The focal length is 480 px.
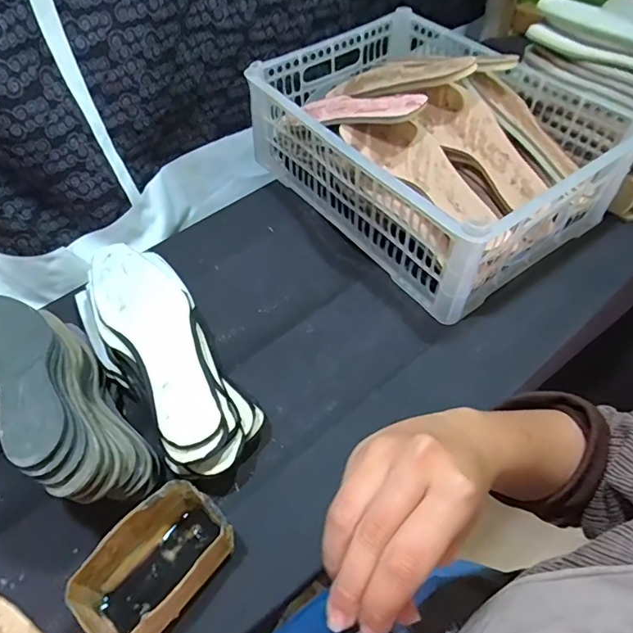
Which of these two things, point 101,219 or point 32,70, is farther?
point 101,219

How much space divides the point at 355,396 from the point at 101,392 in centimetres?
27.9

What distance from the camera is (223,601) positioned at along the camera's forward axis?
41.4cm

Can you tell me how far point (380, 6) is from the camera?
3.150ft

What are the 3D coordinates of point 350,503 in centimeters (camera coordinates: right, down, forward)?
(1.6, 8.7, 22.1)

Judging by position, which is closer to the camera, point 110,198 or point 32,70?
point 32,70

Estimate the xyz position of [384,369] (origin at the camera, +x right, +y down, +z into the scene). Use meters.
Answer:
(0.077, 0.062, 0.557)

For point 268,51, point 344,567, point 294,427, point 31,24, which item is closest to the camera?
point 344,567

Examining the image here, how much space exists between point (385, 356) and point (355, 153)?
242mm

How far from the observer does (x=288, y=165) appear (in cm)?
74.3

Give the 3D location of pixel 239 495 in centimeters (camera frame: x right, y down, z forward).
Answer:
(-7.7, 17.7, 46.4)

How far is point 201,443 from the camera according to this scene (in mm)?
431

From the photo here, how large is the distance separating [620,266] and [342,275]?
0.385 m

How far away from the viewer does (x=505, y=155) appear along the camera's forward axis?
0.609 meters

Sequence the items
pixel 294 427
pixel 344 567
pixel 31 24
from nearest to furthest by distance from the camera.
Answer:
pixel 344 567
pixel 294 427
pixel 31 24

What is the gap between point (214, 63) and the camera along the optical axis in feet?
2.700

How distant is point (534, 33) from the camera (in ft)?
2.245

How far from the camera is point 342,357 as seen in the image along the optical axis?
1.848ft

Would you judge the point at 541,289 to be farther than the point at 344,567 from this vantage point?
Yes

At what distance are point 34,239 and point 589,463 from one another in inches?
26.42

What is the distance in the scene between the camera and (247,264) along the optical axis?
65.9 cm

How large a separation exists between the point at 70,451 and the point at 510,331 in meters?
0.513

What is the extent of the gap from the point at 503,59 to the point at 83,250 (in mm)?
692
